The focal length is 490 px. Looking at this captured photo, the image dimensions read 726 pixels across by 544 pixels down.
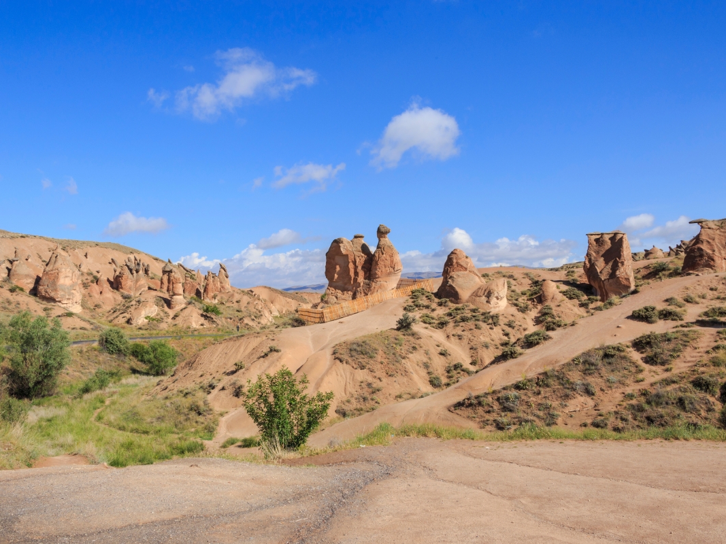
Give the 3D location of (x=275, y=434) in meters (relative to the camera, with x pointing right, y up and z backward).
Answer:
(-2.69, -5.03, -15.07)

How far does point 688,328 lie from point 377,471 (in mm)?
15540

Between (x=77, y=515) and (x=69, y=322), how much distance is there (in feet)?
176

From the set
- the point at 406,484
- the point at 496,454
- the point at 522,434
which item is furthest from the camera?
the point at 522,434

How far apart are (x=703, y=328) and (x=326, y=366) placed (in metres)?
17.2

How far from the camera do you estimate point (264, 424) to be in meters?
15.3

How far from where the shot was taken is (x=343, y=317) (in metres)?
36.3

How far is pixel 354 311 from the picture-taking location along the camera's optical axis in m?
36.9

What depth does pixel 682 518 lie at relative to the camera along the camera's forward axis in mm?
7090

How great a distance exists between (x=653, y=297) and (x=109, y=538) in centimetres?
2532

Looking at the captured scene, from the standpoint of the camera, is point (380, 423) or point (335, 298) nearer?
point (380, 423)

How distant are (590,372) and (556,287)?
18.2 metres

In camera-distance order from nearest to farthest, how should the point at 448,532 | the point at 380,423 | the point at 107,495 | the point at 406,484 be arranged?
the point at 448,532, the point at 107,495, the point at 406,484, the point at 380,423

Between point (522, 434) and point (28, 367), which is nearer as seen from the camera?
point (522, 434)

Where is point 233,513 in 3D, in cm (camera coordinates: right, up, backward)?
(-193, -359, -725)

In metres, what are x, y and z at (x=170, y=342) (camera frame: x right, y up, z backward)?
(-18.76, -6.87, -47.36)

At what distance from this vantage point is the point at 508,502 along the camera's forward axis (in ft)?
26.3

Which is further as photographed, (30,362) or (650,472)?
(30,362)

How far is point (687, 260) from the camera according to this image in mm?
32564

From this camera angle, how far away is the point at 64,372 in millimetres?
33865

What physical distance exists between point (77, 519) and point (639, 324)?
71.0ft

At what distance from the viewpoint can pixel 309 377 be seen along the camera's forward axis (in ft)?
85.3

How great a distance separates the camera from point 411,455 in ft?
41.3
